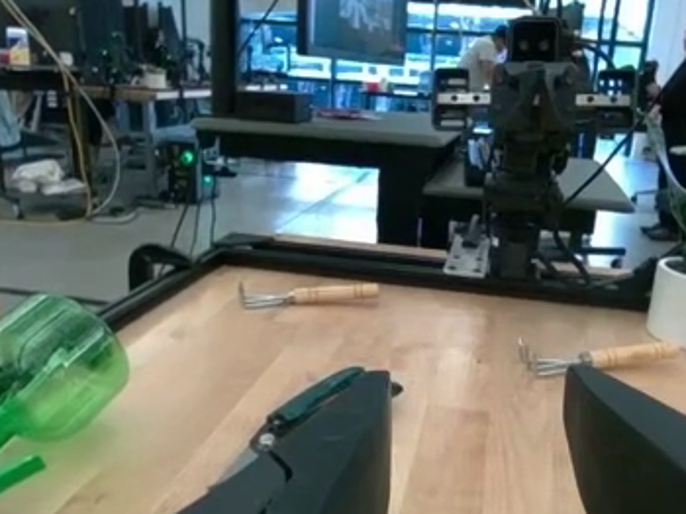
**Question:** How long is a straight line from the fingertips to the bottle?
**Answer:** 374 millimeters.

